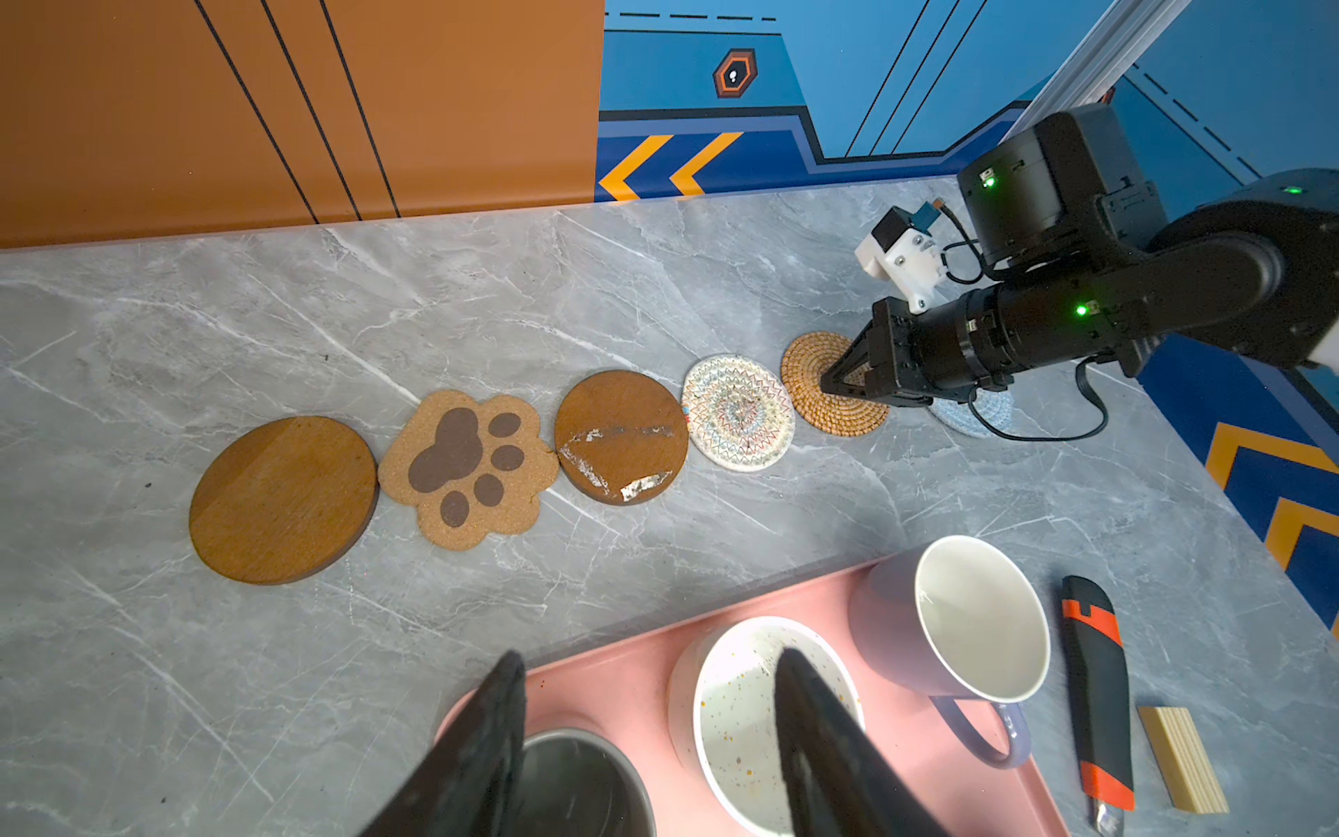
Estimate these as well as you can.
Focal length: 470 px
the paw-shaped coaster located at (471, 463) span across ... 5 in
the white woven round located at (736, 399) depth (from camera) ... 16 in
3D distance between the brown disc located at (286, 492) and the paw-shaped coaster located at (471, 463) ... 5 in
